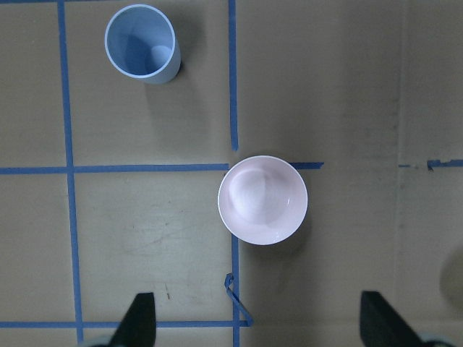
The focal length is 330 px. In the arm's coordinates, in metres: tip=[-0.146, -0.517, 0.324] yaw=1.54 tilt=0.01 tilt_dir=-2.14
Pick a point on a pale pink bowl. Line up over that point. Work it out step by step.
Pale pink bowl: at (262, 200)
Where the gripper would land: (245, 192)
Offset right in the picture ≈ 0.024 m
Offset up in the picture ≈ -0.011 m
Picture right, in the arm's axes = (cos(yaw), sin(yaw)) = (cos(1.54), sin(1.54)) = (0.031, 1.000)
Picture up, in the arm's axes = (-sin(yaw), cos(yaw)) = (-1.000, 0.031)
Move = offset right * picture right + offset up * picture up = 0.024 * (0.031, 1.000) + (-0.011) * (-1.000, 0.031) = (0.012, 0.024) m
Goal = tip + move = (-0.146, -0.517) + (0.012, 0.024) = (-0.134, -0.493) m
Distance to move = sqrt(0.012^2 + 0.024^2) = 0.027 m
Lined up already (within 0.02 m)? 0.027 >= 0.02, so no
